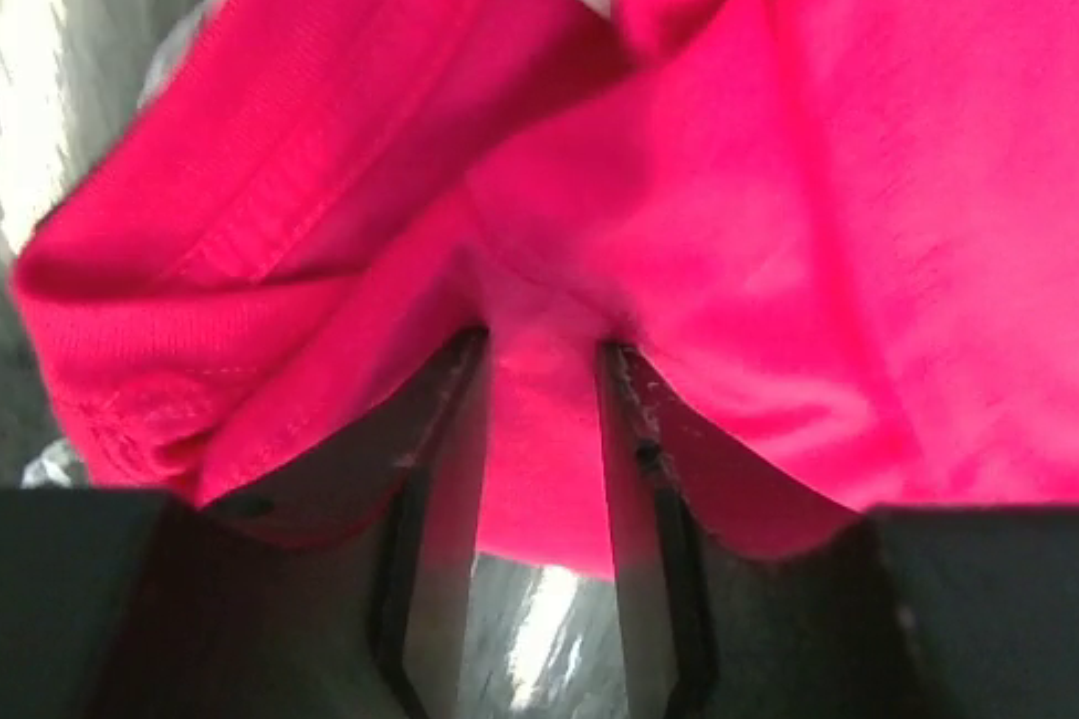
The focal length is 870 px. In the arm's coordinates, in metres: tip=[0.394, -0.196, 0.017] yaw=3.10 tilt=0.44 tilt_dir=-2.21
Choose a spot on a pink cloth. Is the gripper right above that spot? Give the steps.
Pink cloth: at (894, 158)
Going straight down, the gripper lands at: (540, 361)
Offset right in the image ~ 0.052 m
Offset up in the image ~ 0.038 m
Image right, in the arm's axes = (cos(yaw), sin(yaw)) = (cos(3.10), sin(3.10)) = (-0.999, 0.042)
Image up, in the arm's axes = (-sin(yaw), cos(yaw)) = (-0.042, -0.999)
Move = offset right * image right + offset up * image up = 0.052 * (-0.999, 0.042) + 0.038 * (-0.042, -0.999) = (-0.054, -0.036) m
New position = tip + move = (0.394, -0.196) + (-0.054, -0.036) = (0.340, -0.232) m
Length of the move = sqrt((-0.054)**2 + (-0.036)**2) = 0.065 m
Lined up (within 0.02 m)? 0.065 >= 0.02, so no
